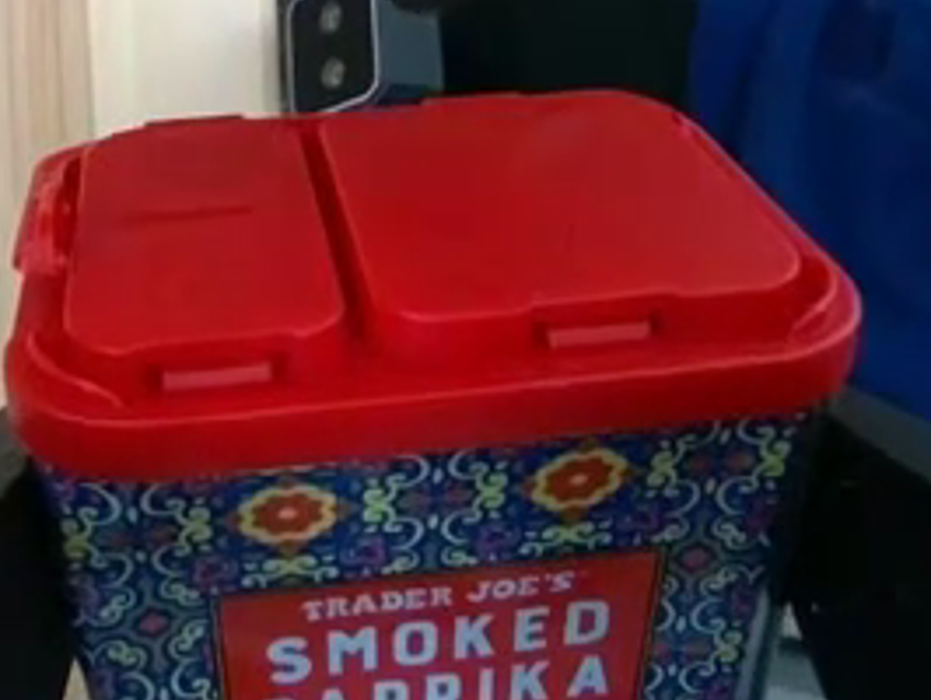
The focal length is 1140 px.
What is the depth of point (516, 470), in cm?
8.3
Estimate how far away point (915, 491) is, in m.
0.079
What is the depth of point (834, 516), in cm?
8.7
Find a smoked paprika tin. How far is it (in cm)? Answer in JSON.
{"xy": [435, 453], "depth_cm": 8.1}
